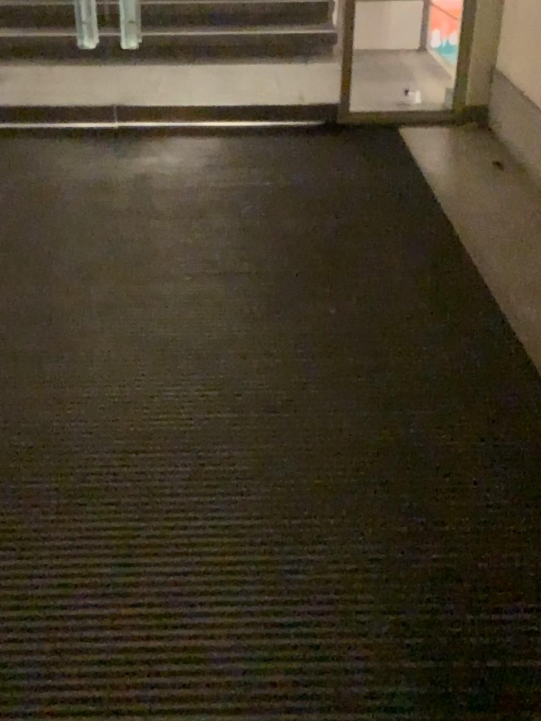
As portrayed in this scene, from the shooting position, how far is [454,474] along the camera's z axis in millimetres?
2441

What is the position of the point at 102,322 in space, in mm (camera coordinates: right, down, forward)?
(-563, -126, 3185)

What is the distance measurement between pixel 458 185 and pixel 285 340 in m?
1.73

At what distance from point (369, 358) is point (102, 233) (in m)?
1.44

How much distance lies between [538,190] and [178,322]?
1971 mm

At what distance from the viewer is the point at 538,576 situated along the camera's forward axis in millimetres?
2100

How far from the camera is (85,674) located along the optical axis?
1842 millimetres

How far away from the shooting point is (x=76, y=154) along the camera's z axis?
15.9 ft

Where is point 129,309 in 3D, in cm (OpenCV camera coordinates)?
(-49, -17, 327)

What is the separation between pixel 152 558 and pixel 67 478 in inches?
15.5

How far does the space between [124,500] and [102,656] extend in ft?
1.67

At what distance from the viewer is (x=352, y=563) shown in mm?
2138

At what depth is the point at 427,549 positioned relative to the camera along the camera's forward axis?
7.14ft

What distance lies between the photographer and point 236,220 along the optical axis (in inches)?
157

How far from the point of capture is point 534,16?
430cm

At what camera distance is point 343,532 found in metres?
2.23

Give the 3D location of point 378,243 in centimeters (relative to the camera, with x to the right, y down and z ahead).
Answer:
(43, -46, 378)
